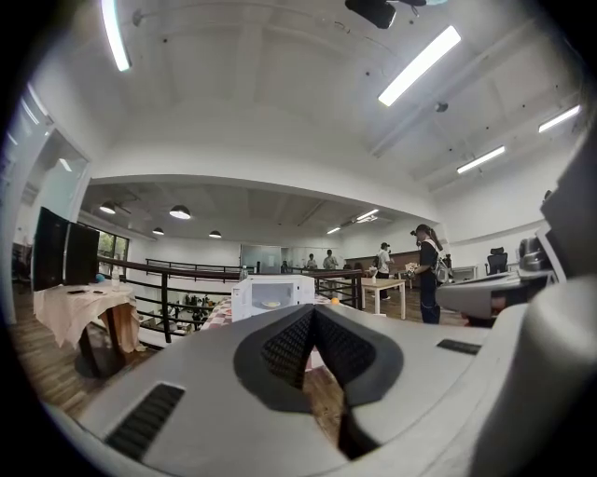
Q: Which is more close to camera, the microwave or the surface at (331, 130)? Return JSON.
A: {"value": "microwave"}
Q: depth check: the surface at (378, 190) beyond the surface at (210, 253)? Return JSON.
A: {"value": false}
